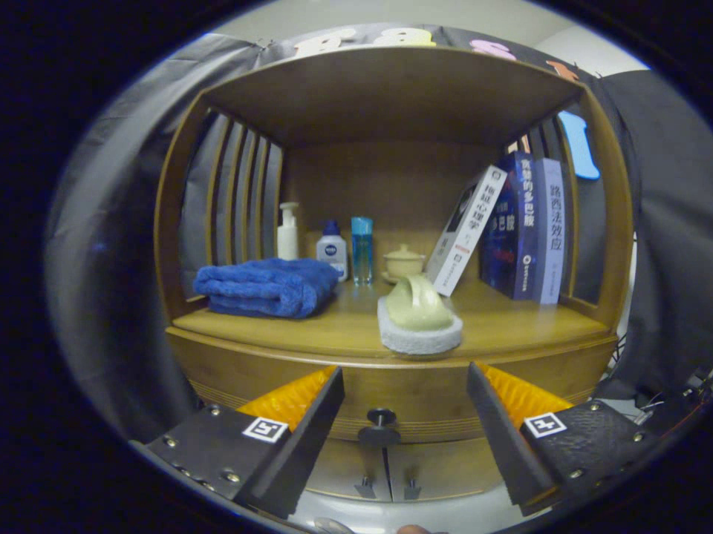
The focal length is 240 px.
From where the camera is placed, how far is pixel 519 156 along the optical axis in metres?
0.28

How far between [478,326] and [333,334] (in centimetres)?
15.5

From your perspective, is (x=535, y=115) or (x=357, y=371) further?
(x=535, y=115)

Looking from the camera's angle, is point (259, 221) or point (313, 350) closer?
point (313, 350)

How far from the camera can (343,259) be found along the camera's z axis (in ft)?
1.64

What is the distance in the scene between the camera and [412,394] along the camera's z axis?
182 millimetres

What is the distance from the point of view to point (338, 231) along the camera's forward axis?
1.647 ft

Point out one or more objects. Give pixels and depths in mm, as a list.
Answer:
- white pump bottle [287, 232]: 500 mm
- lidded pale pot [402, 262]: 428 mm
- blue cap [331, 228]: 497 mm
- folded blue towel [267, 287]: 274 mm
- dark round knob [381, 417]: 181 mm
- blue bottle [362, 248]: 469 mm

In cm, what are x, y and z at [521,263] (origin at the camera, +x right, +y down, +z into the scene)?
(24.0, -0.8, 29.9)

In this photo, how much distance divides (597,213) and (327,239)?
0.47 m

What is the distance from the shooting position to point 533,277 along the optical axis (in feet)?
0.96

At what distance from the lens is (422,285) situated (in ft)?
0.70

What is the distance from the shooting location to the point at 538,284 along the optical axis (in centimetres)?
28.3

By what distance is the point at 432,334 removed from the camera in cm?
18.2

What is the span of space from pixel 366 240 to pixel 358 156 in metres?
0.25

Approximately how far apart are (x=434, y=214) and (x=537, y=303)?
322 mm

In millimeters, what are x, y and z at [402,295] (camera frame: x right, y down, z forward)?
(45, 33, 240)

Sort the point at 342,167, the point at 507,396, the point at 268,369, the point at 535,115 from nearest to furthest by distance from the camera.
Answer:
the point at 507,396 < the point at 268,369 < the point at 535,115 < the point at 342,167
